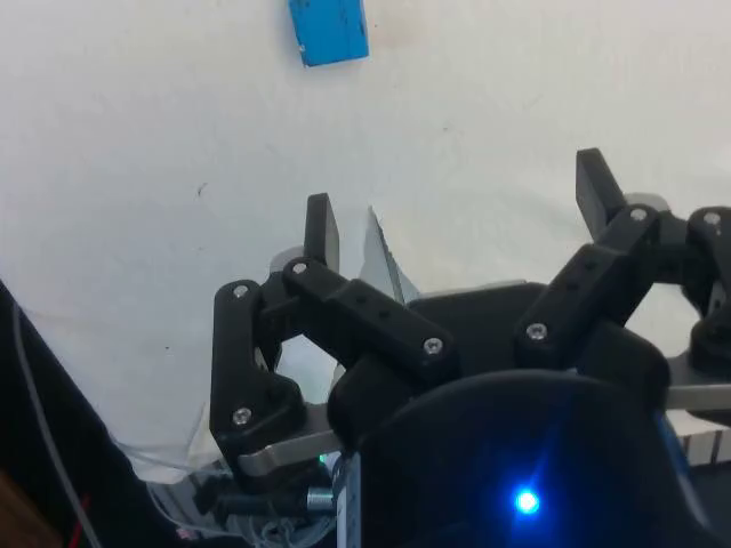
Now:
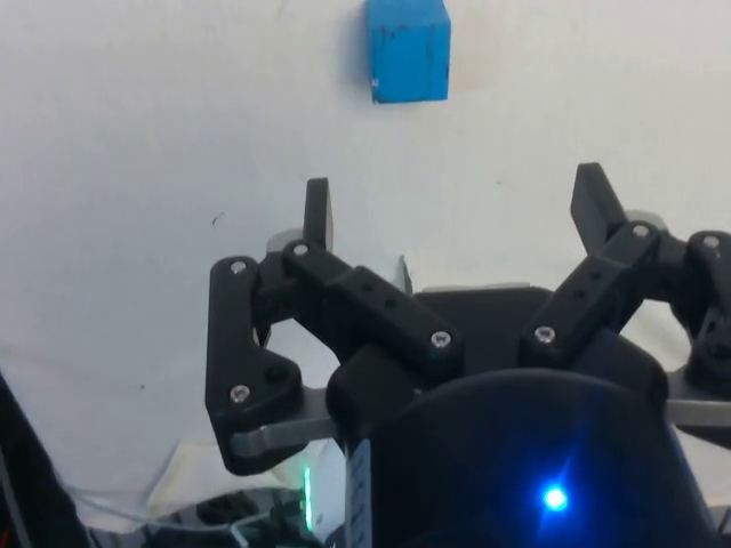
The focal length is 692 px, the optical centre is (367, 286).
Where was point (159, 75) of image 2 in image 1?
[129, 67]
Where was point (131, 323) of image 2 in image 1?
[147, 290]
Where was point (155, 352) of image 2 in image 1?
[172, 314]
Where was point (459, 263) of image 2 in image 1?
[424, 207]
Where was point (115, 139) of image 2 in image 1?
[103, 127]
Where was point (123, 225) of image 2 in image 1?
[124, 202]
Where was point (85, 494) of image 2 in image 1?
[136, 451]
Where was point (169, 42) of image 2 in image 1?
[132, 37]
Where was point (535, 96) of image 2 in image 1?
[460, 43]
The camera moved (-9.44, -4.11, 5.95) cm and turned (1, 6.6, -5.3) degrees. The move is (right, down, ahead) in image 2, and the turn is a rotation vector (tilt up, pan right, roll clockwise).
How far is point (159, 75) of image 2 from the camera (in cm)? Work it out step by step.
Match in image 1: (129, 67)
Lens distortion: small
Without the rotation = (129, 67) rotated by (-1, -6.6, 5.3) degrees = (60, 45)
Disparity in x = 60 - 159 = -99 px
Pixels from centre = 60 - 367 = -307 px
Depth = (focal length · move right - pixels from centre · move ahead) / disparity = (692 · (-9.44) - (-307) · 5.95) / (-99) = (-6532.48 - (-1826.65)) / (-99) = -4705.83 / (-99) = 47.5 cm
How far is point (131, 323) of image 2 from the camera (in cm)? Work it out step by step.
Match in image 1: (147, 290)
Lens distortion: small
Without the rotation = (147, 290) rotated by (-1, -6.6, 5.3) degrees = (56, 277)
Disparity in x = 56 - 131 = -75 px
Pixels from centre = 56 - 367 = -311 px
Depth = (focal length · move right - pixels from centre · move ahead) / disparity = (692 · (-9.44) - (-311) · 5.95) / (-75) = (-6532.48 - (-1850.45)) / (-75) = -4682.03 / (-75) = 62.4 cm
